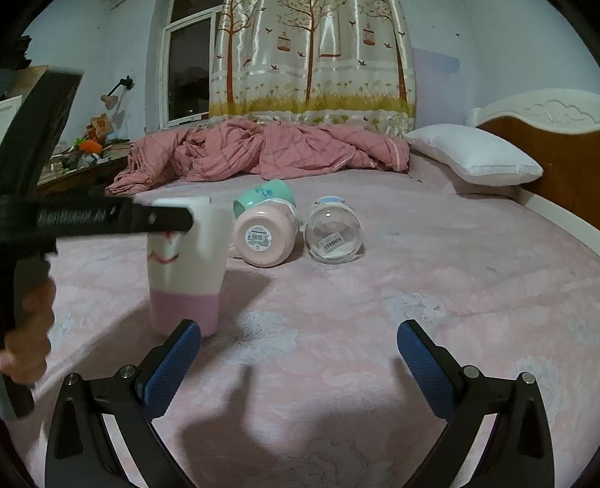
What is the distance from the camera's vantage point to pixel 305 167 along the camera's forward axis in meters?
0.98

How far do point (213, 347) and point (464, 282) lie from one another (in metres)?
0.29

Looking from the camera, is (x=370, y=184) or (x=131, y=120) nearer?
(x=370, y=184)

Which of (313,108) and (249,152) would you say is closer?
(249,152)

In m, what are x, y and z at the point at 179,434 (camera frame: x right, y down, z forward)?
(-0.075, 0.116, 0.094)

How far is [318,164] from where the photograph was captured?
983 mm

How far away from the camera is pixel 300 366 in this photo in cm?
15.5

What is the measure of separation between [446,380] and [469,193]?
864 millimetres

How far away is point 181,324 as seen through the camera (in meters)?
0.10

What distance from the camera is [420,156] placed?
3.194 feet

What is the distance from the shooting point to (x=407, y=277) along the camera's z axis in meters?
0.26

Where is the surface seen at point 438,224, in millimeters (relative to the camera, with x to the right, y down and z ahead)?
(290, -42, 431)

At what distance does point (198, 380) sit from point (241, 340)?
0.05 metres

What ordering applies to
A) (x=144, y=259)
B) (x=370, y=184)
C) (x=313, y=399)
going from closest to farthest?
1. (x=313, y=399)
2. (x=144, y=259)
3. (x=370, y=184)

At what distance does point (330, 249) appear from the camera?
303 mm

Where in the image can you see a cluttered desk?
(85, 154)

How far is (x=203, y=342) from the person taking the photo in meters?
0.18

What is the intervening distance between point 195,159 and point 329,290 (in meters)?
1.06
